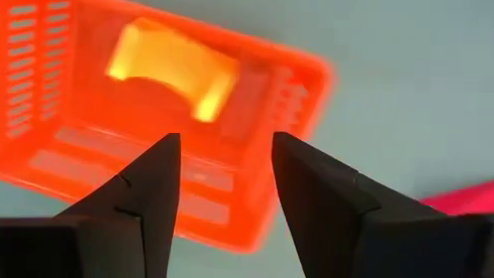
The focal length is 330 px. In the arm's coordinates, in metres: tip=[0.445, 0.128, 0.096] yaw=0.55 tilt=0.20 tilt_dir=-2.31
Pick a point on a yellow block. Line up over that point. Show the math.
Yellow block: pixel (170, 67)
Where the gripper would land: (252, 65)
Error right in the image ≈ -0.044 m
Error up in the image ≈ 0.003 m
Image right, in the arm's axes = (cos(yaw), sin(yaw)) = (cos(0.55), sin(0.55)) = (0.853, 0.523)
Image up, in the arm's axes = (-sin(yaw), cos(yaw)) = (-0.523, 0.853)
Move = error right × image right + error up × image up = -0.044 × (0.853, 0.523) + 0.003 × (-0.523, 0.853) = (-0.039, -0.020) m
New position = tip + move = (0.445, 0.128) + (-0.039, -0.020) = (0.406, 0.108) m
Distance to move = √((-0.039)² + (-0.020)²) = 0.044 m
Lined up to begin with (within 0.02 m)? 0.044 ≥ 0.02, so no
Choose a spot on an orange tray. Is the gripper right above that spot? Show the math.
Orange tray: pixel (15, 76)
Where the gripper would land: (252, 65)
Error right in the image ≈ -0.121 m
Error up in the image ≈ 0.002 m
Image right, in the arm's axes = (cos(yaw), sin(yaw)) = (cos(0.55), sin(0.55)) = (0.853, 0.523)
Image up, in the arm's axes = (-sin(yaw), cos(yaw)) = (-0.523, 0.853)
Move = error right × image right + error up × image up = -0.121 × (0.853, 0.523) + 0.002 × (-0.523, 0.853) = (-0.104, -0.062) m
New position = tip + move = (0.445, 0.128) + (-0.104, -0.062) = (0.341, 0.066) m
Distance to move = √((-0.104)² + (-0.062)²) = 0.121 m
Lined up (within 0.02 m)? 0.121 ≥ 0.02, so no
